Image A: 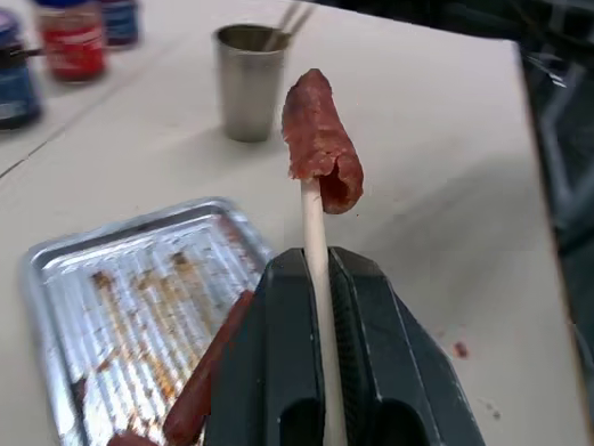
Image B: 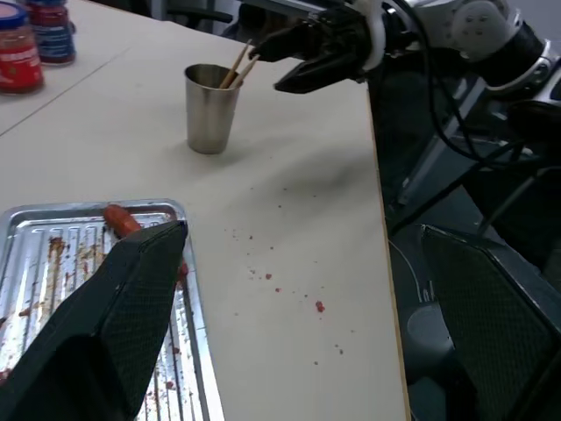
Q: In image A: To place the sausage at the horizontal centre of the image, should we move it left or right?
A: right
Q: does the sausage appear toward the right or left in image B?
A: left
